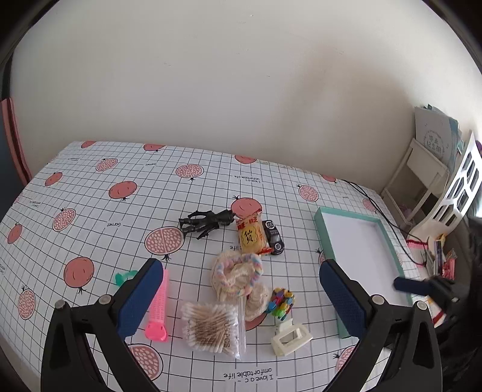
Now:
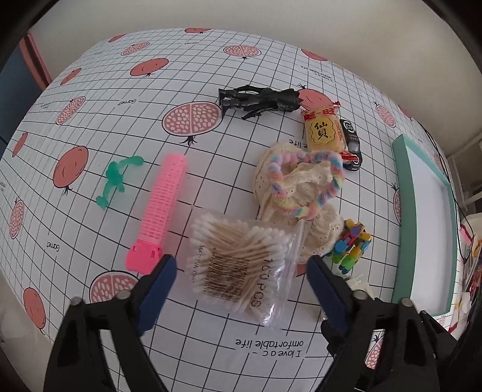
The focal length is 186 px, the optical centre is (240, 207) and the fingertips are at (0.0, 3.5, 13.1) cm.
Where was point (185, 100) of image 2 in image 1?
[156, 226]
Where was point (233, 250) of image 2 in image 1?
[207, 319]
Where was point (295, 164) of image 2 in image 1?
[232, 266]
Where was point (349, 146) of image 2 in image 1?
[271, 239]
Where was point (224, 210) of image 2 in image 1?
[197, 299]
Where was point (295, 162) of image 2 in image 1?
[232, 264]
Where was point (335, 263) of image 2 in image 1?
[274, 315]
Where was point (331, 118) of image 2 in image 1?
[254, 225]
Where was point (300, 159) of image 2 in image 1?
[235, 262]
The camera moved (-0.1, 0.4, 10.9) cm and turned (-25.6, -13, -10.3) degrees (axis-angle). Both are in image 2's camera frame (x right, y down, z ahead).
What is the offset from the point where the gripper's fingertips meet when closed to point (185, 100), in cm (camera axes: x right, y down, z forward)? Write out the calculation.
In image 1: (156, 226)
Lens distortion: too large to triangulate
Depth ≈ 18.3 cm
Right of the camera ≈ -6.4 cm
Down from the camera ≈ -12.4 cm
From the fingertips = (right, down, depth) − fingertips = (-6.4, -12.4, 18.3) − (0.0, 3.5, 13.1) = (-6.4, -15.9, 5.2) cm
Between the fingers? no
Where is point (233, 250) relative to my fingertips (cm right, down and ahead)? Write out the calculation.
In image 1: (207, 319)
Lens distortion: too large to triangulate
Depth ≈ 12.3 cm
Right of the camera = (x − centre x) × depth ÷ focal length = (233 − 240) × 12.3 ÷ 186 = -0.5 cm
Down from the camera = (y − centre y) × depth ÷ focal length = (250 − 207) × 12.3 ÷ 186 = 2.8 cm
From the fingertips = (right, down, depth) − fingertips = (-0.5, 2.8, 12.3) − (0.0, 3.5, 13.1) = (-0.5, -0.7, -0.8) cm
Between the fingers? yes
